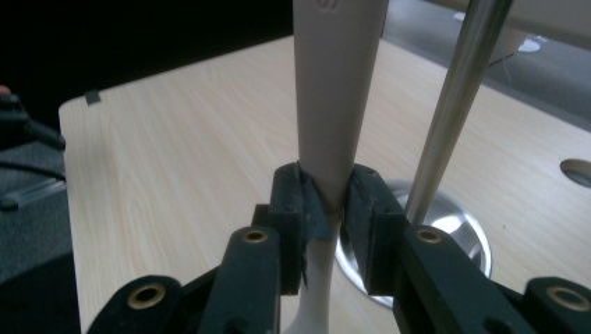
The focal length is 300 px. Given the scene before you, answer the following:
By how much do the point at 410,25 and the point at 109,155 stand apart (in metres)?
2.36

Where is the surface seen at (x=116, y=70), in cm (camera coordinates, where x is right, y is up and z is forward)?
(-40.3, 21.8, 67.8)

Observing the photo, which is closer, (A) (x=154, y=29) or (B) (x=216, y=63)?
(B) (x=216, y=63)

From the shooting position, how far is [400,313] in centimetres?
7.2

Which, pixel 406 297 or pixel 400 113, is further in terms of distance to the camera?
pixel 400 113

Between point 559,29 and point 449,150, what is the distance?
1598 mm

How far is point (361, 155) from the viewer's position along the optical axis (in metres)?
0.37

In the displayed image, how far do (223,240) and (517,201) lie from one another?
30.6 centimetres

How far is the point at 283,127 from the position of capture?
0.42m

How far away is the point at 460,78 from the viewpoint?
0.17 meters

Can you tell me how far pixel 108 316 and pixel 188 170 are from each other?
331 mm

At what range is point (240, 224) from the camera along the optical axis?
31.1 centimetres

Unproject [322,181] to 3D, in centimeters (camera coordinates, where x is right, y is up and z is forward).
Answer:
(0.8, -0.4, 9.1)

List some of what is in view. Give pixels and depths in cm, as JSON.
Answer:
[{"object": "pale handle", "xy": [335, 105], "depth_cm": 7.4}, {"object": "steel pole", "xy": [457, 105], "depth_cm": 17.7}]

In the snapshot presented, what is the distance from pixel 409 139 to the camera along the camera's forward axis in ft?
1.28

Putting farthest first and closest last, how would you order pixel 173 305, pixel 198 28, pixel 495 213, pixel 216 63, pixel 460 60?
pixel 198 28 → pixel 216 63 → pixel 495 213 → pixel 460 60 → pixel 173 305

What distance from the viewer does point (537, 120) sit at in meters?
0.41

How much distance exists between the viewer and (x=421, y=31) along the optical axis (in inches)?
84.32
